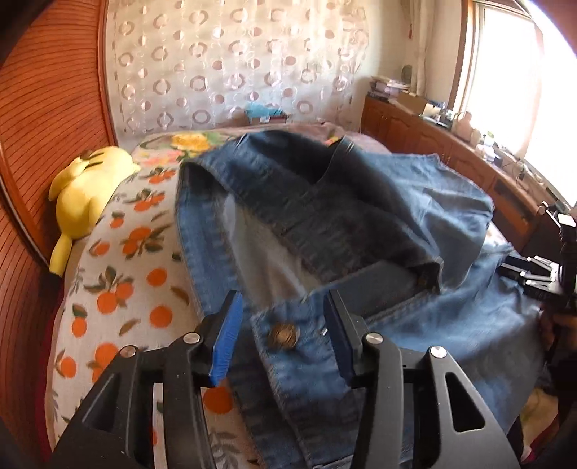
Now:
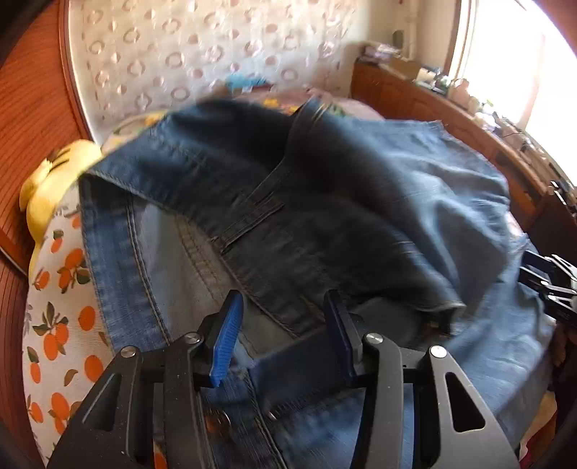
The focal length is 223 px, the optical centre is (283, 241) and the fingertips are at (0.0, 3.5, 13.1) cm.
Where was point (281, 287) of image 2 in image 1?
[323, 255]
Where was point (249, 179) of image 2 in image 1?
[297, 187]
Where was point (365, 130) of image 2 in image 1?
[376, 161]
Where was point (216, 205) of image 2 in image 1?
[273, 204]
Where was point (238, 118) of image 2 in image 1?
[290, 144]
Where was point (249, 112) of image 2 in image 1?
[301, 141]
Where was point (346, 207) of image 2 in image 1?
[366, 208]
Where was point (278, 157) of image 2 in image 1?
[320, 176]
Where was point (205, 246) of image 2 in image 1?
[266, 230]
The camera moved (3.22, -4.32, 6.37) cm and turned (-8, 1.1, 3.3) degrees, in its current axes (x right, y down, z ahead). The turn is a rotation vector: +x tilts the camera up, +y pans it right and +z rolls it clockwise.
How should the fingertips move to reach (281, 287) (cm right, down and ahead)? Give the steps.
Match in image 1: (323, 255)
Lens distortion: small
Without the rotation = (323, 255) rotated by (8, -1.1, -3.3) degrees = (318, 222)
Disparity in y = 222 - 287 = -65 px
Pixels from centre = 222 - 241 = -19 px
Depth = (focal length * move down - pixels from centre * move ahead) / disparity = (223 * (-4.32) - (-19) * 6.37) / (-65) = (-963.36 - (-121.03)) / (-65) = -842.33 / (-65) = 13.0 cm
Right of the camera = (x - centre x) * depth / focal length = (281 - 283) * 13.0 / 223 = -0.1 cm
Down from the camera = (y - centre y) * depth / focal length = (287 - 241) * 13.0 / 223 = 2.7 cm
From the fingertips = (right, down, depth) - fingertips = (-0.1, 2.7, 13.0) - (0.0, 3.5, 13.1) = (-0.1, -0.8, -0.1) cm
If I closed now, would that point be between the fingertips? yes
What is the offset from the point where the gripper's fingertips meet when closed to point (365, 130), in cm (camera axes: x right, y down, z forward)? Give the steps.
Match in image 1: (376, 161)
Lens distortion: too large to triangulate
Depth ≈ 23.7 cm
Right of the camera ≈ 10.2 cm
Down from the camera ≈ -13.8 cm
From the fingertips = (right, down, depth) - fingertips = (10.2, -13.8, 23.7) - (0.0, 3.5, 13.1) = (10.2, -17.3, 10.6) cm
If I closed now, would that point be between the fingertips? no
